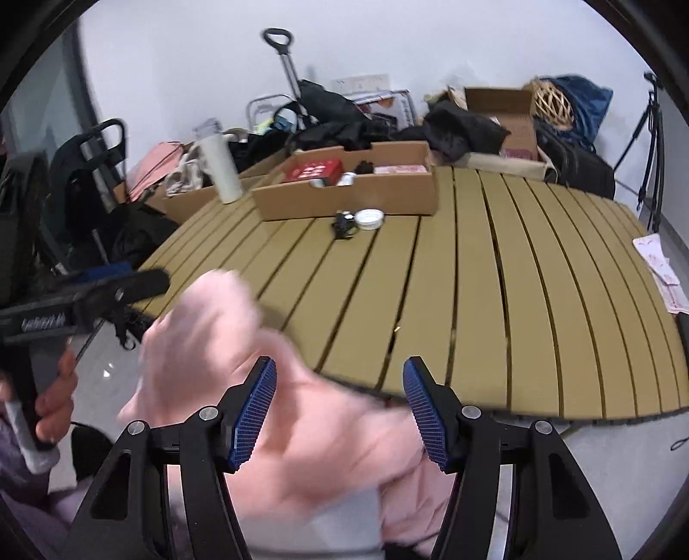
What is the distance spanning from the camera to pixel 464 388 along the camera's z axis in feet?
0.655

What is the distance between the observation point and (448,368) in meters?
0.221

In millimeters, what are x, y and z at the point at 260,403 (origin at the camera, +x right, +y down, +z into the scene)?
(-32, 45, 96)

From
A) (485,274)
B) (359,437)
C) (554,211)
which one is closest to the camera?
(359,437)

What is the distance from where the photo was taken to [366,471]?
0.138 m

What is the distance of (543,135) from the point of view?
0.523m

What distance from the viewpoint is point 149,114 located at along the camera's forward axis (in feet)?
3.684

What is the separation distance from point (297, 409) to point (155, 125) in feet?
6.614

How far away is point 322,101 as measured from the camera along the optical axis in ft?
2.540

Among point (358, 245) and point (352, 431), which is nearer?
point (352, 431)

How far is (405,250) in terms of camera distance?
1.119ft

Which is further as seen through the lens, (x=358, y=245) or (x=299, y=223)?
(x=299, y=223)

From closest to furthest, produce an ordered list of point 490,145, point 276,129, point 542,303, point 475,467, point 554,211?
point 475,467
point 542,303
point 554,211
point 490,145
point 276,129

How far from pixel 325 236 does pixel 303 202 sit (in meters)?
0.082

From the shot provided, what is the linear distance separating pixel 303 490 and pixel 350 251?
0.294m

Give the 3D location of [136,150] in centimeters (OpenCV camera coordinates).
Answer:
(-134.3, -93.9, 116.9)

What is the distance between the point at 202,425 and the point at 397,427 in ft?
0.486

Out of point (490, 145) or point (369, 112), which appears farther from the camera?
point (369, 112)

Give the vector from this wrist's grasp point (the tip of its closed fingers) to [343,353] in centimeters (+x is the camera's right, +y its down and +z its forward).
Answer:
(0.2, 2.2, 12.1)

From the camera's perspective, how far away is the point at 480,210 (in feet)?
1.256

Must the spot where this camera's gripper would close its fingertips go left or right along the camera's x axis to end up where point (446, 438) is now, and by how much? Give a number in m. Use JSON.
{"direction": "right", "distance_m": 0.032}

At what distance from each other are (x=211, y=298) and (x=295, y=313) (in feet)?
0.358

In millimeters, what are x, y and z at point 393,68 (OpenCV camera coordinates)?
(215, -898, 763)

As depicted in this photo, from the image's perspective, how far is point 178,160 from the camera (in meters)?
1.145

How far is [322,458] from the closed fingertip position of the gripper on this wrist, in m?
0.071

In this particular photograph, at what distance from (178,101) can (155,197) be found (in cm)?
70.0

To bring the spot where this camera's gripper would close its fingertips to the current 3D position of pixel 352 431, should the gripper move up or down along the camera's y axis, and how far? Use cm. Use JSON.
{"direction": "down", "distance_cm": 6.5}
